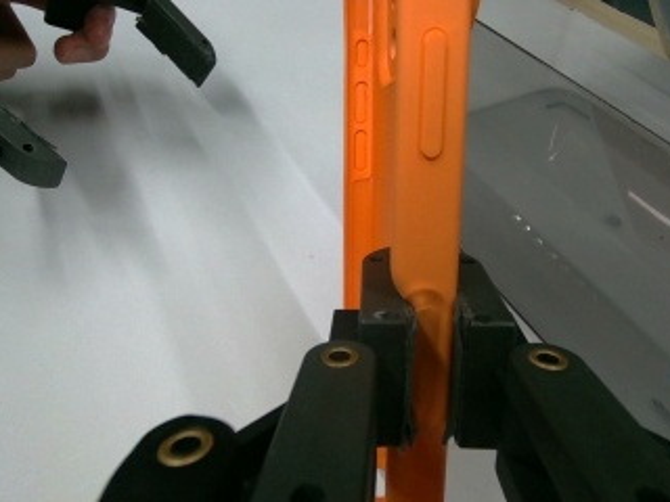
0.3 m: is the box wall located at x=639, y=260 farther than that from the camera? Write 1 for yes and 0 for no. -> 0
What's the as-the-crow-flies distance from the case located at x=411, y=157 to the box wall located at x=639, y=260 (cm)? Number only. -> 19.0
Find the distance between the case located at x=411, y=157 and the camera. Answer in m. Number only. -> 0.072
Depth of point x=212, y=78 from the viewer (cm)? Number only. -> 31.2
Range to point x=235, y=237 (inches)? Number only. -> 8.7
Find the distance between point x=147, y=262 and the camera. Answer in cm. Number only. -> 21.1
